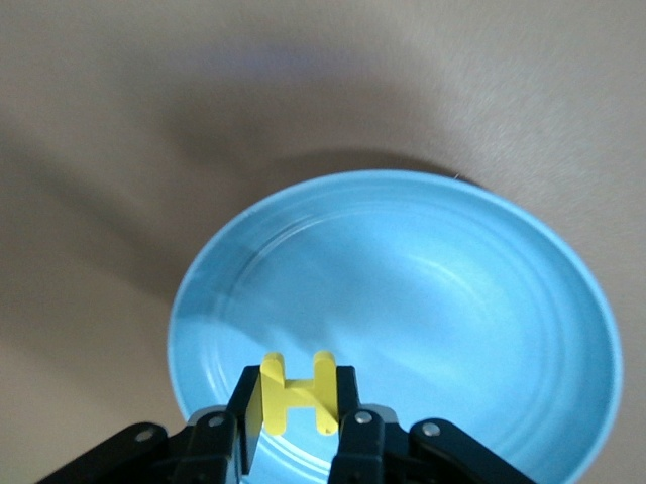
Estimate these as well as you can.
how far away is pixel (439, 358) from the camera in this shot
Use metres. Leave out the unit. 0.19
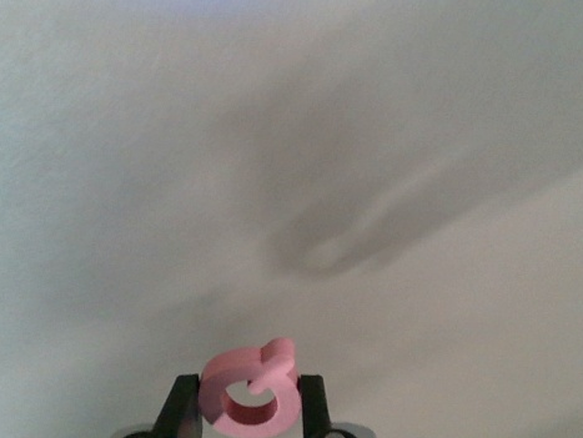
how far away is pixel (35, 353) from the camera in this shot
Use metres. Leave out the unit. 0.23
